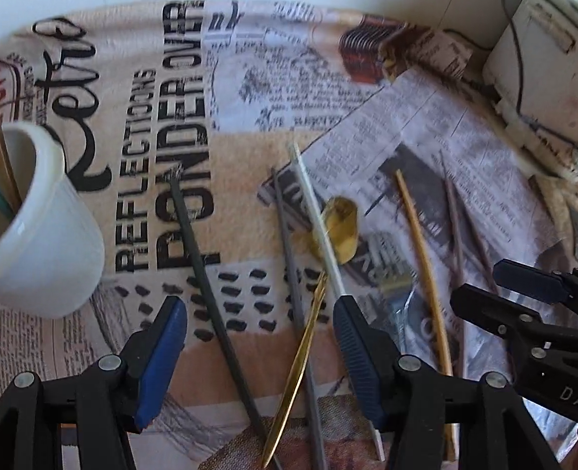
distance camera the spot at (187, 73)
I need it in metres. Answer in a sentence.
In camera coordinates, the spot at (187, 73) has a depth of 0.261 m.

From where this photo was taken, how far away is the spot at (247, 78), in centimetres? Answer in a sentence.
From the lens, the spot at (247, 78) is about 26.9 cm away.

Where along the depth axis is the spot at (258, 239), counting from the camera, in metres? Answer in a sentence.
The z-distance from the camera to the spot at (258, 239) is 0.203 m.

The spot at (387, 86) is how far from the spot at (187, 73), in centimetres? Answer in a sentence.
The real-world distance between the spot at (187, 73) and the spot at (387, 86) is approximately 21.6 cm.

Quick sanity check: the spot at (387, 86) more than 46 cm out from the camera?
no

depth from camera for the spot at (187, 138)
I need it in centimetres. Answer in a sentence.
The spot at (187, 138) has a depth from the camera of 22.7 cm.

